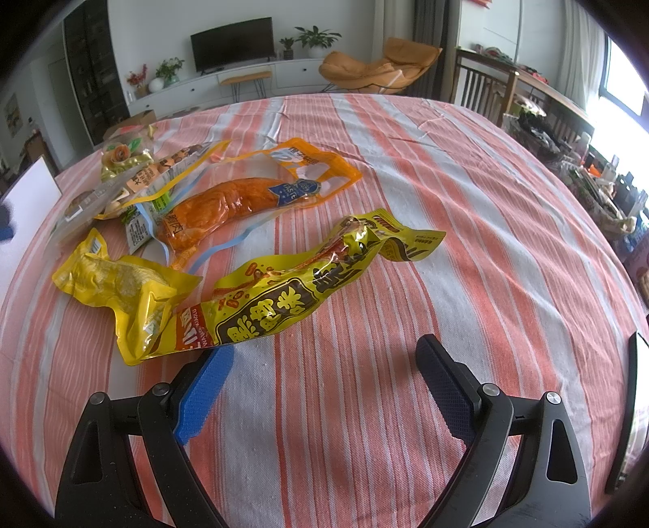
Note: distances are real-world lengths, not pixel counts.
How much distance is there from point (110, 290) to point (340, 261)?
0.14 metres

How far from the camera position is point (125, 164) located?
20.3cm

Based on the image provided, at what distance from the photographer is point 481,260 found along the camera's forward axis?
0.15 meters

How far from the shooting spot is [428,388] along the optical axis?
102 mm

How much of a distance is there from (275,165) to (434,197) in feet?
0.46

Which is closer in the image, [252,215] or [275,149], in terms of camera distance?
[252,215]

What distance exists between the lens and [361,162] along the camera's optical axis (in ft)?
0.72

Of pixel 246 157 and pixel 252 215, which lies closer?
pixel 252 215

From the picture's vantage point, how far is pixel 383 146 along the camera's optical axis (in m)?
0.24

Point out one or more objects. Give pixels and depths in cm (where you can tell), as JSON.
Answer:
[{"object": "long white sideboard", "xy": [211, 87], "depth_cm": 188.1}, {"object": "orange lounge chair", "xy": [377, 67], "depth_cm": 118.7}, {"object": "bright window", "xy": [625, 87]}, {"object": "flat television", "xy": [232, 42]}, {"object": "red-and-white striped cloth", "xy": [466, 227], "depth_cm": 16.6}, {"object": "long yellow packet", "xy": [308, 293], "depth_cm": 11.4}]

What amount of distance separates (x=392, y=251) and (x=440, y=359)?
69 mm

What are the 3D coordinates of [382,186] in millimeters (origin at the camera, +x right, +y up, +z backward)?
(51, 69, -195)

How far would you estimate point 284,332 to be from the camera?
12.3cm

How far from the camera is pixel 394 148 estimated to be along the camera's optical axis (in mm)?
243

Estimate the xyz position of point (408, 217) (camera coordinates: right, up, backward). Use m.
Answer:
(0.063, 0.038, -0.172)

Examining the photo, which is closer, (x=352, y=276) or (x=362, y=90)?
(x=352, y=276)

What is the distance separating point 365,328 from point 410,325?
2.4 centimetres

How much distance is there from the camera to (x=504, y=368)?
0.334 feet
